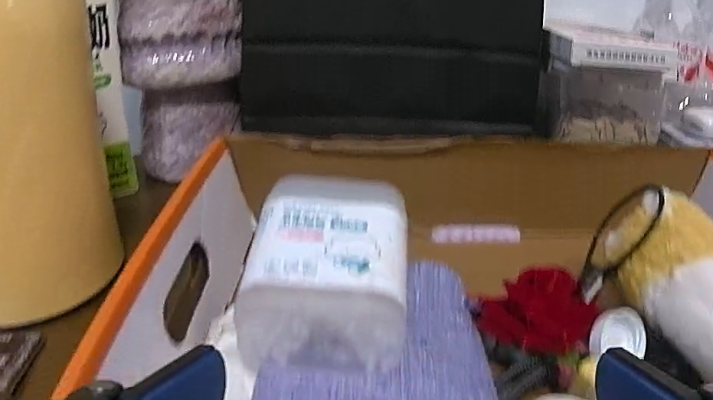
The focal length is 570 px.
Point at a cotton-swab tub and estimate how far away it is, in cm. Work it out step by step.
Location: (328, 270)
Endpoints: (243, 273), (407, 273)
Size in pixels = 407 - 243 = 164 px
True size ≈ 6.1 cm
Distance from the camera = focal length * true size / size in pixels = 570 * 6.1 / 164 = 21.2 cm
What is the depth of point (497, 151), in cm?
34.5
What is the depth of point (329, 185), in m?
0.253
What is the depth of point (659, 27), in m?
0.522
